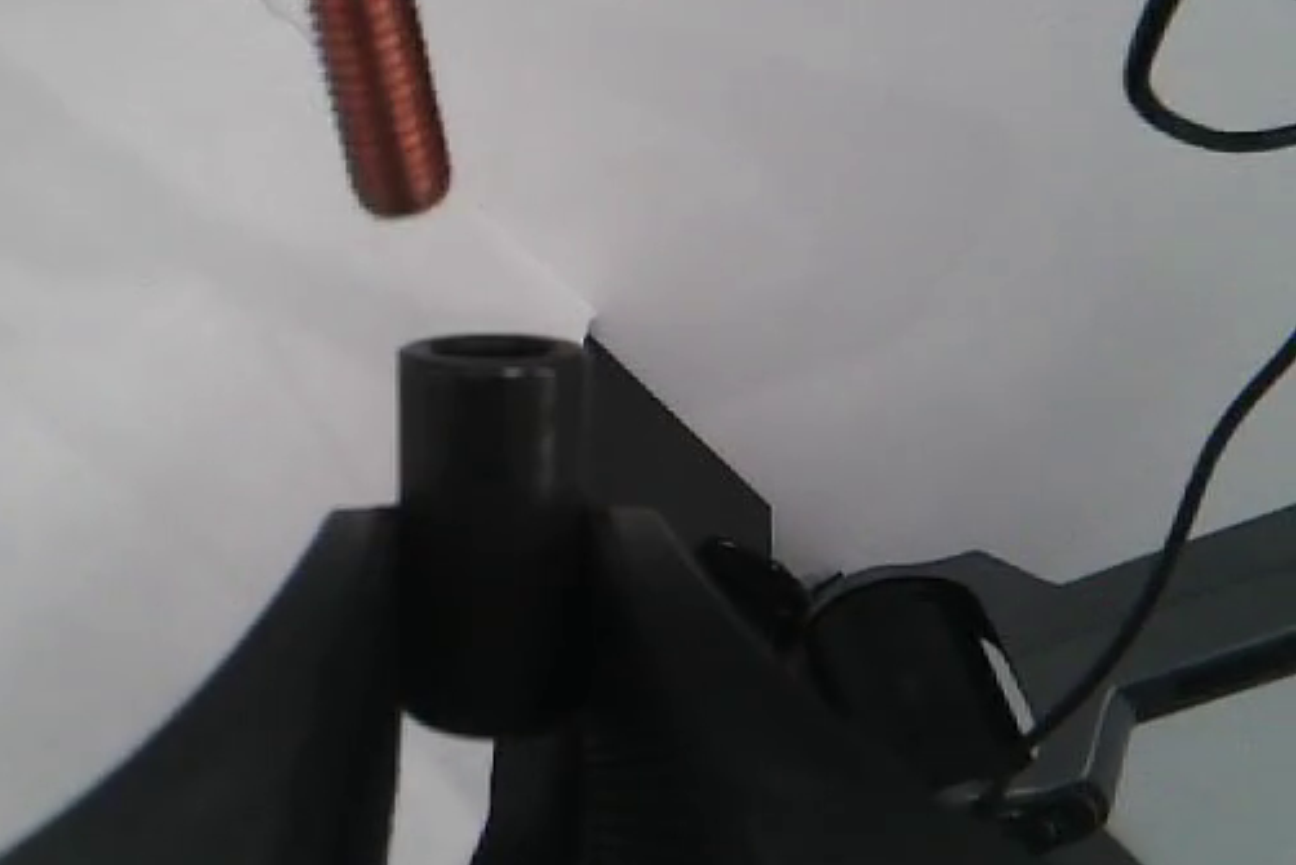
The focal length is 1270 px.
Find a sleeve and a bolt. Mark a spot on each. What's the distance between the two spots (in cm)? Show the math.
Sleeve: at (486, 553), depth: about 10.8 cm
Bolt: at (373, 60), depth: about 10.6 cm
Difference across the image: about 4.3 cm
Depth difference = 10.8 - 10.6 = 0.2 cm
Total distance = sqrt(difference across the image^2 + depth difference^2) = sqrt(4.3^2 + 0.2^2) = 4.3 cm
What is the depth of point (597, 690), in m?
0.10
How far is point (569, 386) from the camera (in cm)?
11.2
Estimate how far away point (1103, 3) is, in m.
0.59
